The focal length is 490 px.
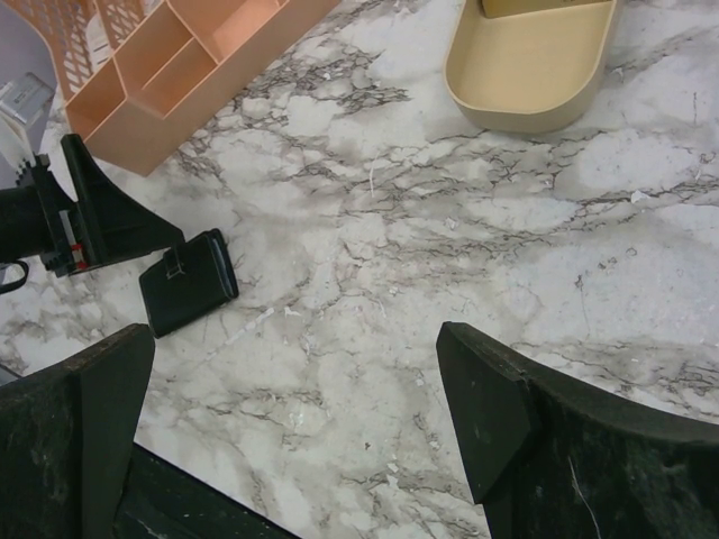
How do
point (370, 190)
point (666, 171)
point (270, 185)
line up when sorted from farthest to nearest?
point (270, 185) > point (370, 190) > point (666, 171)

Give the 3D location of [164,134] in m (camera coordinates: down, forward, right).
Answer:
(-0.144, 0.502, -0.208)

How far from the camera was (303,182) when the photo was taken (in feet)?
1.469

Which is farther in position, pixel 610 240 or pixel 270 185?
pixel 270 185

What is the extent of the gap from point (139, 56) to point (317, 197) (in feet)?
0.770

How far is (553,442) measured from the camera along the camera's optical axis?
0.084 metres

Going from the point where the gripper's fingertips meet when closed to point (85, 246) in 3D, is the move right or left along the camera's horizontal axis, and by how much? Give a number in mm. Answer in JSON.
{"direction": "left", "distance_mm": 187}

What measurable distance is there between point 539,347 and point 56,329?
1.795ft

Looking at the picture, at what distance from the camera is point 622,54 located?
0.352m

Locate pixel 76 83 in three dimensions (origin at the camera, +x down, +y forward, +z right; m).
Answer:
(-0.212, 0.527, -0.322)

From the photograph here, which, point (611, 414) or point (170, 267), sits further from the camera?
point (170, 267)

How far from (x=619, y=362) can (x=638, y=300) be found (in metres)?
0.041

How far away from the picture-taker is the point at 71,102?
0.483 meters

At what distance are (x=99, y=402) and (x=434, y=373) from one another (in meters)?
0.291

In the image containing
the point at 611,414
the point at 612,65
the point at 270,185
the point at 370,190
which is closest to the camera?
the point at 611,414

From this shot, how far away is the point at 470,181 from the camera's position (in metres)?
0.382

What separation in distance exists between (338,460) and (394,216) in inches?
7.99

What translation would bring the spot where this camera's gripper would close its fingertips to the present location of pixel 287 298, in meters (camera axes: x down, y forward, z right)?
(0.006, 0.287, -0.046)

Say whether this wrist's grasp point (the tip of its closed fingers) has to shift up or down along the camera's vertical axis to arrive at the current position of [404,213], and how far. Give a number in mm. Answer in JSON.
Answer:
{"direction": "up", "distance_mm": 64}

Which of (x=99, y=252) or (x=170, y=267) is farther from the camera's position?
(x=170, y=267)

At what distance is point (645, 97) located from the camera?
341 mm

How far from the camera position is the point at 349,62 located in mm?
448

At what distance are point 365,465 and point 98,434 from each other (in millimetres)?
304

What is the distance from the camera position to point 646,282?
322mm

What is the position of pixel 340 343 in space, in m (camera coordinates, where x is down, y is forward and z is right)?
(0.061, 0.404, -0.016)

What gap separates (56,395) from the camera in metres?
0.087

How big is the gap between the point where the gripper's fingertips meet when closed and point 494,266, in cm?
24.6
